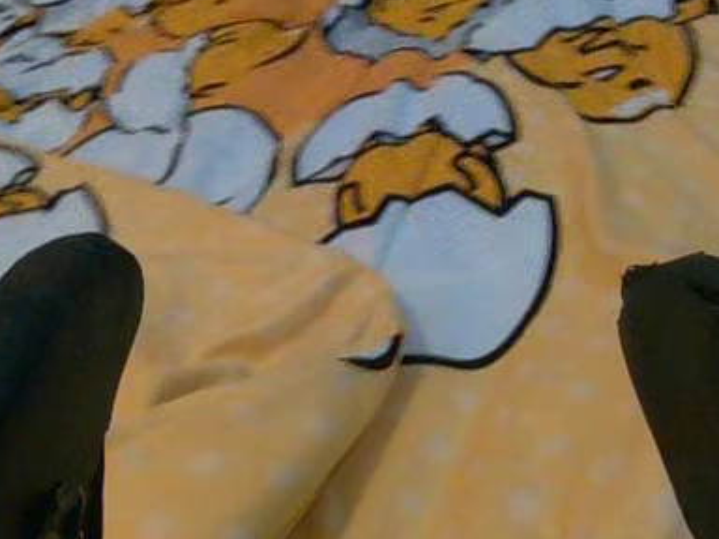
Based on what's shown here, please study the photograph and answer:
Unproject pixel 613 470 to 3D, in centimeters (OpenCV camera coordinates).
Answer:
(8.8, 7.0, 27.8)

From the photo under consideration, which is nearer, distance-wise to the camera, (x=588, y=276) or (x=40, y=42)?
(x=588, y=276)

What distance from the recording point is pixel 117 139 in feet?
1.811

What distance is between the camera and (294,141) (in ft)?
1.624

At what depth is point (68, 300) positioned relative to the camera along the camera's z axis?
0.257ft

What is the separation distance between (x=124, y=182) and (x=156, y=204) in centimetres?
4.5

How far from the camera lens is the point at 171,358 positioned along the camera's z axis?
1.077 ft

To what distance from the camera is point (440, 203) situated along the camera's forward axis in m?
0.412

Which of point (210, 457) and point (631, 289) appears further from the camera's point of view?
point (210, 457)

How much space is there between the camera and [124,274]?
0.316ft

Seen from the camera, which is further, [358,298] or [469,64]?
[469,64]

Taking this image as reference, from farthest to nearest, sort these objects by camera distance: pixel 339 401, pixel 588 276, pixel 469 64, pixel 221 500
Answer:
pixel 469 64, pixel 588 276, pixel 339 401, pixel 221 500

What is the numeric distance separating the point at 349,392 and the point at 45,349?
0.798 feet

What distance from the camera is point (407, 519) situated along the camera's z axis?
0.933 ft

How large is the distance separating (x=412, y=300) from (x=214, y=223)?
12.4 cm

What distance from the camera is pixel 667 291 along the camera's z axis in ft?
0.316

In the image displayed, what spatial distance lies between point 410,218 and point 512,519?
0.579ft

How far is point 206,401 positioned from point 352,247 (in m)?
0.132

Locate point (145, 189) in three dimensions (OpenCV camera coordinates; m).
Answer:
(-0.133, -0.049, 0.463)

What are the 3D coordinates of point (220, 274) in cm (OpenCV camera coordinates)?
(-7.1, 0.3, 38.1)

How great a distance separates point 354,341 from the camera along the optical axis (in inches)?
13.09

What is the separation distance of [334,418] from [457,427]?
1.97 inches

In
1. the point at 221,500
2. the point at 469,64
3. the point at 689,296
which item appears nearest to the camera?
the point at 689,296
